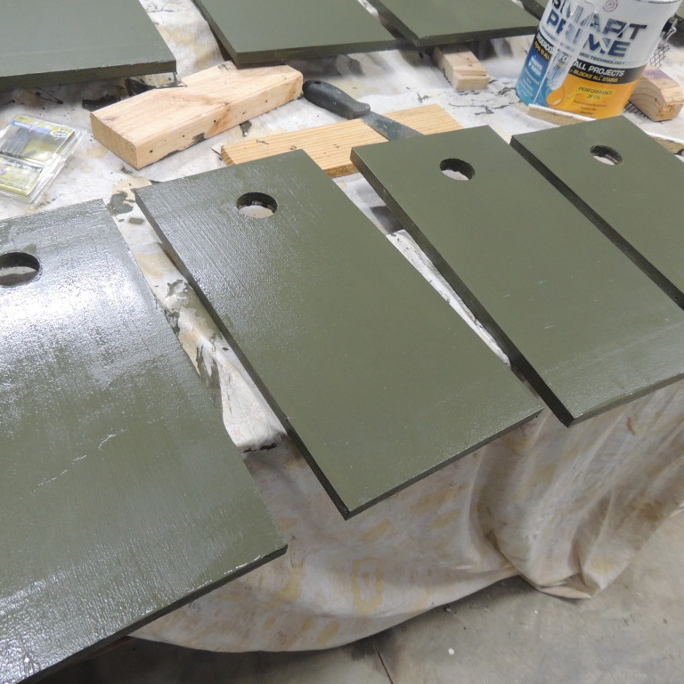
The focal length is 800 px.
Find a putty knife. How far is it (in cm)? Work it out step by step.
Location: (354, 109)
Opposite edges: (303, 85), (414, 137)
Size in pixels = √((414 − 303)² + (137 − 85)²) = 123 px
Real size ≈ 13.0 cm
Distance from the camera = focal length × real size ÷ size in pixels = 800 × 13.0 ÷ 123 = 84.6 cm
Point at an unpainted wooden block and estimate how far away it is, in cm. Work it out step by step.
Location: (337, 140)
Opposite edges: (223, 159), (454, 119)
Size in pixels = √((454 − 223)² + (159 − 119)²) = 234 px
Real size ≈ 23.0 cm
Distance from the camera = focal length × real size ÷ size in pixels = 800 × 23.0 ÷ 234 = 78.6 cm
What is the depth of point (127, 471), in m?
0.492
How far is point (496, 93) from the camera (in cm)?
94.0
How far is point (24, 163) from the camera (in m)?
0.715
